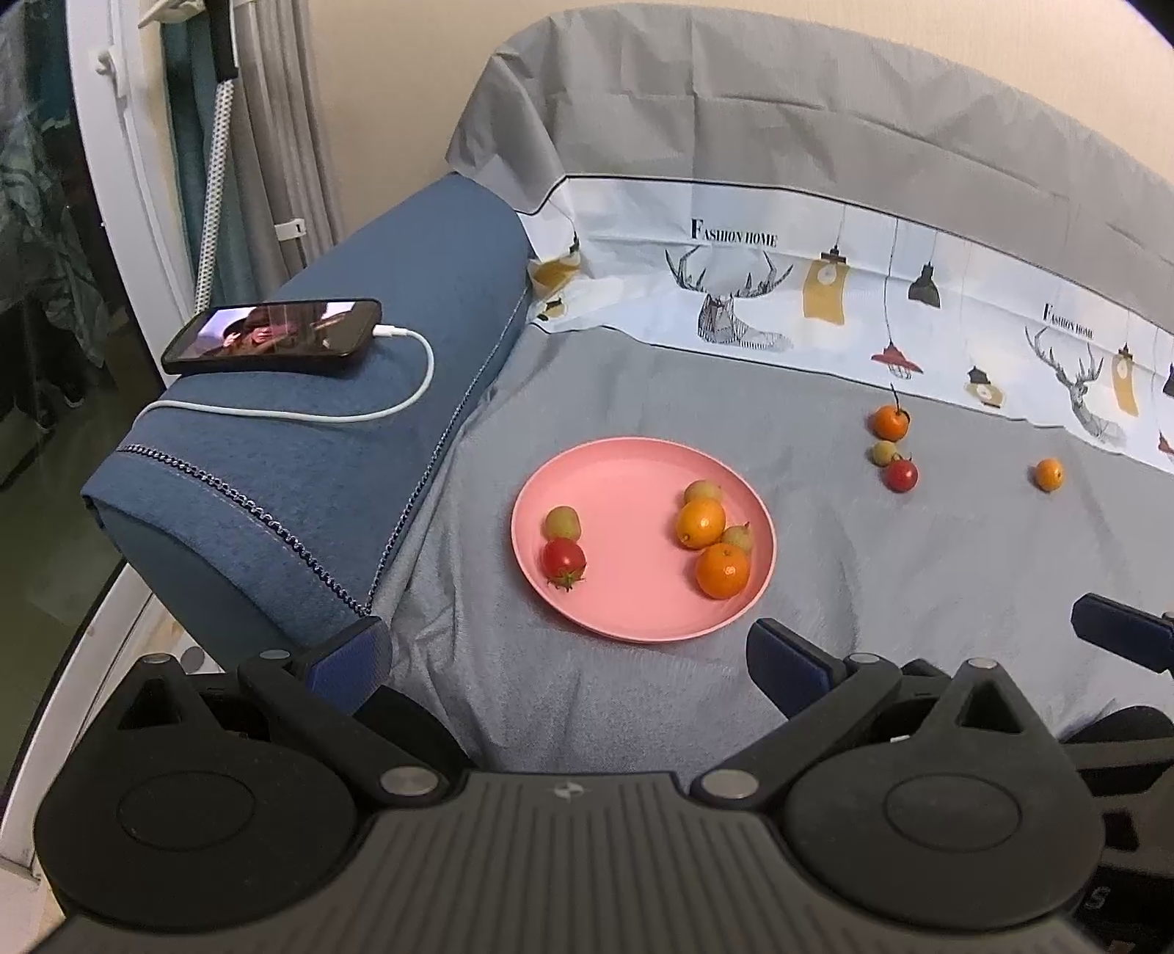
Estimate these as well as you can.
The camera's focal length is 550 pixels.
Q: After a top-bottom mirror of this image, would the phone at (x=279, y=336) sit in the right or left half?
A: left
B: right
A: A
Q: From the camera's view, which side of the orange at (x=723, y=568) should you push, right or left, to slide it toward the phone at (x=279, y=336)?
A: left
B: right
A: B
Q: Sweeping across the image from its right edge, which of the orange at (x=723, y=568) or the blue armrest at (x=266, y=531) would the gripper draw level with first?
A: the blue armrest
B: the orange
A: B
Q: Would the horizontal pixel coordinate of the centre be smaller than that of the blue armrest at (x=266, y=531)?
A: no
B: yes
A: A
